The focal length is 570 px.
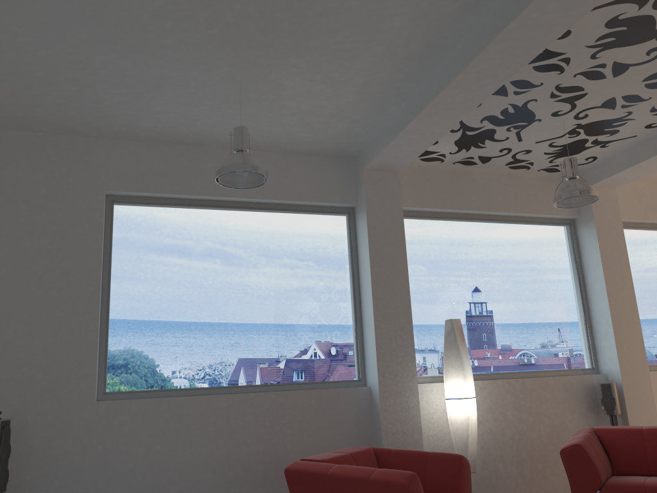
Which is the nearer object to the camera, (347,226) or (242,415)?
(242,415)

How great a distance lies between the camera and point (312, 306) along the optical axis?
18.1 feet

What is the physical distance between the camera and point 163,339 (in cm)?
501

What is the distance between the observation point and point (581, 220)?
666cm

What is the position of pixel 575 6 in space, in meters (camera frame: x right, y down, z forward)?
(1.44, -1.40, 3.33)

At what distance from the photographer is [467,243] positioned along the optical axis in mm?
6246

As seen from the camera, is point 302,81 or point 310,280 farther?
point 310,280

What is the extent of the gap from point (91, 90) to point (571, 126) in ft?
14.0

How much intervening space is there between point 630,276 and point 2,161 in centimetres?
647

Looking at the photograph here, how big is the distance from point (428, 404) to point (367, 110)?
284cm

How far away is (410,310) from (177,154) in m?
2.66

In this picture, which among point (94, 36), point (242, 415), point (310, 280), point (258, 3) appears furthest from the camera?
point (310, 280)

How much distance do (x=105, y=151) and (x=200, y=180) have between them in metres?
0.87

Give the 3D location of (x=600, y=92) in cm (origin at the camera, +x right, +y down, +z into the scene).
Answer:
(229, -129, 479)

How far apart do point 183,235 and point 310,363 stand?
5.53 ft

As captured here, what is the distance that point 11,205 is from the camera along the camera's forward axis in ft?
15.6

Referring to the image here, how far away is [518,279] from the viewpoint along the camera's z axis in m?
6.34

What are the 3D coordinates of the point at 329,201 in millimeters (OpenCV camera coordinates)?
(10, -453, 5701)

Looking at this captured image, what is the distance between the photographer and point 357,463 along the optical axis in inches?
166

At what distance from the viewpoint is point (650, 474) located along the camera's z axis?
4.74 m

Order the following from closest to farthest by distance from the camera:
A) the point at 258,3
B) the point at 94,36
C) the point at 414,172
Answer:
the point at 258,3, the point at 94,36, the point at 414,172

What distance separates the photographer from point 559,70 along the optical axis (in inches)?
173
